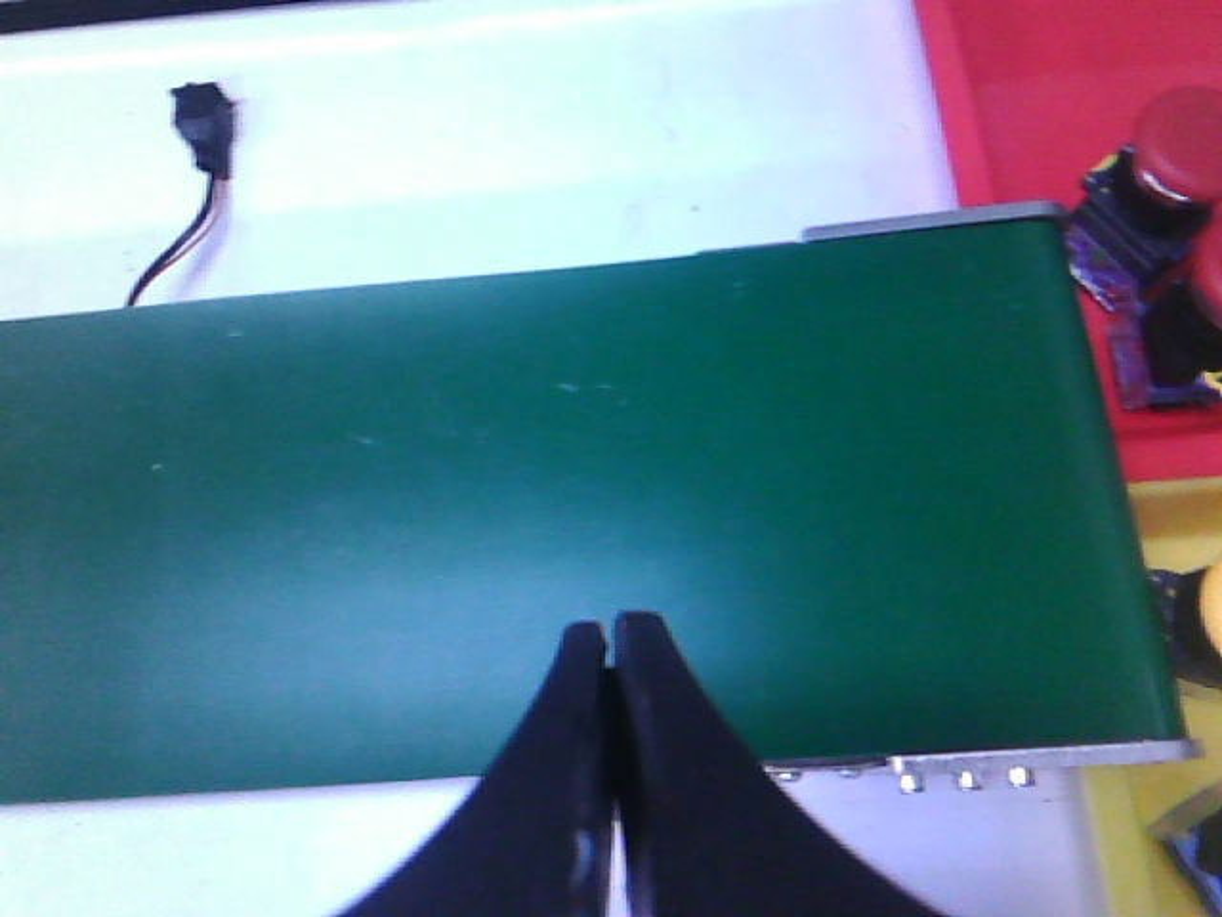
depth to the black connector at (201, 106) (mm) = 387
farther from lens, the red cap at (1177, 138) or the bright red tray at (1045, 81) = bright red tray
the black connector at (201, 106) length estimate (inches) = 1.4
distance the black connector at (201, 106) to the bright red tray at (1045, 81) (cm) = 33.9
